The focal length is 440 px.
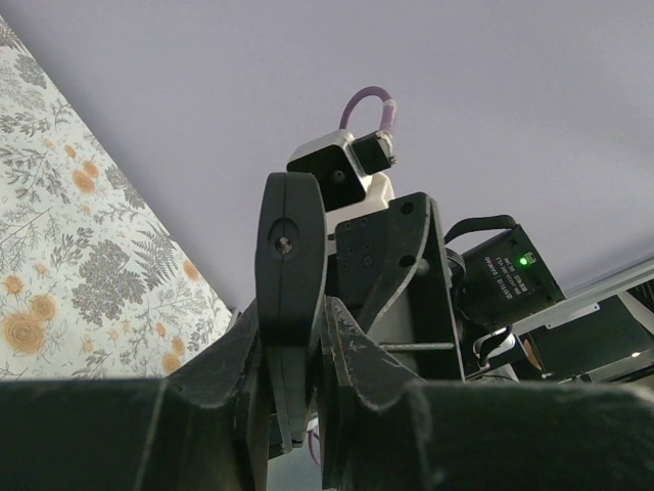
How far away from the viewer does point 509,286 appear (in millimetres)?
277

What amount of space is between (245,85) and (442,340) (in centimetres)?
62.5

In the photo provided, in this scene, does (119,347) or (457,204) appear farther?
(457,204)

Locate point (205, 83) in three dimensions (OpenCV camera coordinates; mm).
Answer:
(-201, -268, 719)

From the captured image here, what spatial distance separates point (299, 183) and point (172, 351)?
0.62 meters

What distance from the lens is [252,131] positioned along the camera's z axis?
0.75 meters

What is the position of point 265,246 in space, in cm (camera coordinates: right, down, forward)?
(-1.2, 0.0, 8.4)

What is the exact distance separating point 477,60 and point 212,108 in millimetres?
435

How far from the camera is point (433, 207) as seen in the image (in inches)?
8.96

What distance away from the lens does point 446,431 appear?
31 millimetres

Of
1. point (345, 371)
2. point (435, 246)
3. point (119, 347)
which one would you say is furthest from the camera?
point (119, 347)

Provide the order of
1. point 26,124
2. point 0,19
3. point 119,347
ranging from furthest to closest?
1. point 0,19
2. point 26,124
3. point 119,347

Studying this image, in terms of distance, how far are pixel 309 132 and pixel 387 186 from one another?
498mm

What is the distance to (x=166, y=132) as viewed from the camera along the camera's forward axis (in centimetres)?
75.0

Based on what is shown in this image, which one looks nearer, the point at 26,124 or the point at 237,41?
the point at 26,124

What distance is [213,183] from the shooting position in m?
0.78

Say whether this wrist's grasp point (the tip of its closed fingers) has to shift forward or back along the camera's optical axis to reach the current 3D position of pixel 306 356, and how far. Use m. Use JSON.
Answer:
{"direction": "back", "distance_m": 0.060}

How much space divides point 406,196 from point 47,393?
0.21m

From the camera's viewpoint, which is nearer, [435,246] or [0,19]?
[435,246]

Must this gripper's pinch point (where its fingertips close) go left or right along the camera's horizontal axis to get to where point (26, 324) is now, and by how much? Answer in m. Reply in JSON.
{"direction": "left", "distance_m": 0.309}

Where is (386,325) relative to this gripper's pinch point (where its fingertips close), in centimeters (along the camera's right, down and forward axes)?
(3.5, 1.5, 4.3)

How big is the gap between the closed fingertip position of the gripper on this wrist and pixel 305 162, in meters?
0.14

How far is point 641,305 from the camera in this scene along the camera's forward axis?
401.6cm

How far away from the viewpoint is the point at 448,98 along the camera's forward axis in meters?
0.72

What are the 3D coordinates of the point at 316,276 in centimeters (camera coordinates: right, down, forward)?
(-0.2, 0.6, 8.3)

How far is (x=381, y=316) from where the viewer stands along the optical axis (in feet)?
0.61

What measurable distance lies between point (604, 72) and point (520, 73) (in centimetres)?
12.7
